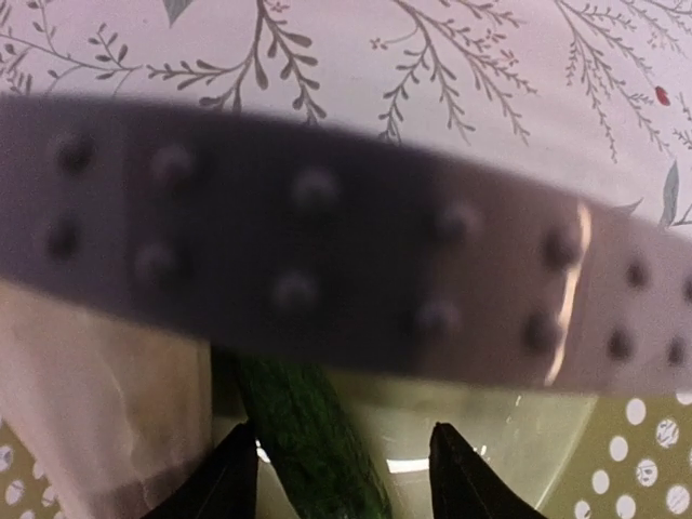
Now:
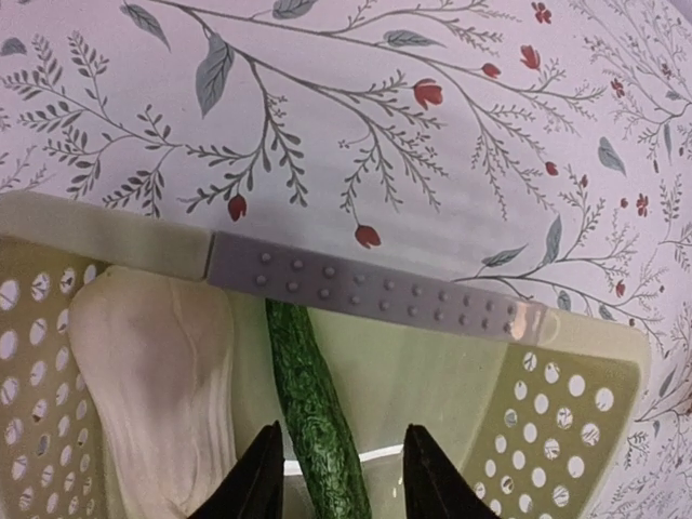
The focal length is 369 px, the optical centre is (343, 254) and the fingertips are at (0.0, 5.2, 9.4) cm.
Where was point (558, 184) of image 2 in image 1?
[671, 118]
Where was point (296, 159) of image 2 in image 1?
[306, 68]
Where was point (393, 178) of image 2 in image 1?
[457, 94]
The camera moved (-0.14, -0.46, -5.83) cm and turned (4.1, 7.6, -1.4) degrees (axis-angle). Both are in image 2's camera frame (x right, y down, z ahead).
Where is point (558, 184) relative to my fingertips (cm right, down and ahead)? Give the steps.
Same point in image 1: (671, 118)
Lens distortion: too large to triangulate
Depth by eye ≈ 17.6 cm
Right of the camera ≈ 11.8 cm
Down from the camera ≈ -3.8 cm
Offset = (right, down, depth) - fingertips = (11.8, -3.8, 17.6) - (0.0, 5.2, 9.4) = (11.8, -9.0, 8.2) cm
If I closed now, would that point be between the fingertips? no
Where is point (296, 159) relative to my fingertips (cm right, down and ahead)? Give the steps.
Same point in image 1: (306, 68)
Lens distortion: too large to triangulate
Depth by eye ≈ 15.2 cm
Right of the camera = (x - centre x) · depth / focal length = (296 - 343) · 15.2 / 369 = -1.9 cm
Down from the camera = (y - centre y) · depth / focal length = (159 - 254) · 15.2 / 369 = -3.9 cm
Offset = (right, down, depth) - fingertips = (-1.9, -3.9, 15.2) - (0.0, 5.2, 9.4) = (-1.9, -9.1, 5.8) cm
If I closed now, would that point be between the fingertips? no
